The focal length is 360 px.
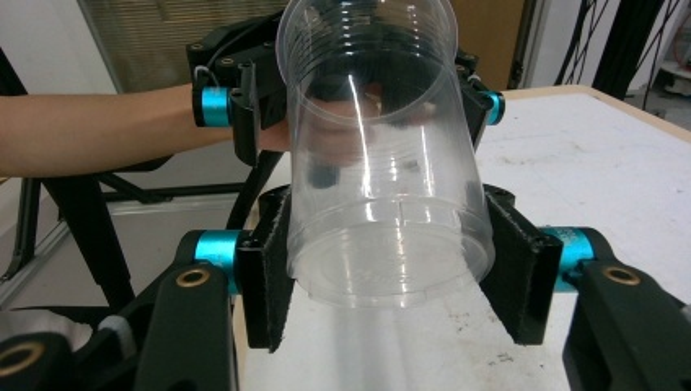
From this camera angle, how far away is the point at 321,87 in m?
0.088

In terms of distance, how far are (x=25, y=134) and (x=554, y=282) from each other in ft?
1.344

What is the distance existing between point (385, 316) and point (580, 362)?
0.619ft

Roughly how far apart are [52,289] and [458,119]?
137.6cm

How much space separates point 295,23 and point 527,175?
354 millimetres

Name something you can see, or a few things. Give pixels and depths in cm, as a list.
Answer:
- cup [383, 173]: 7.5 cm

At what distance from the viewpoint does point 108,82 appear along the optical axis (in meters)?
2.063

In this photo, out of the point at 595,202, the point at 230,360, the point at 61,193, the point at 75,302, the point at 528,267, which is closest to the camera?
the point at 230,360

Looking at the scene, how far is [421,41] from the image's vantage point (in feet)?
0.295

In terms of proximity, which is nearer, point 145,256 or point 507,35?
point 145,256

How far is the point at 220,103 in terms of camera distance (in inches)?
5.58

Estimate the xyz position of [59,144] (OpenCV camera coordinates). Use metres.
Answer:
(-0.255, -0.045, 0.314)

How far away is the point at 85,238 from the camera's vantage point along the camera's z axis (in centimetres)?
48.1

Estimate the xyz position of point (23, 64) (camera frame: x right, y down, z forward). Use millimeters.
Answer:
(-1742, -708, 1909)

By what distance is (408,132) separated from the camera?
8.0cm

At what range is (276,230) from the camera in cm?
8.0

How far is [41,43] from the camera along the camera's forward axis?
1.878 metres

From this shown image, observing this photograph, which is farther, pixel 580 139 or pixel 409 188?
pixel 580 139
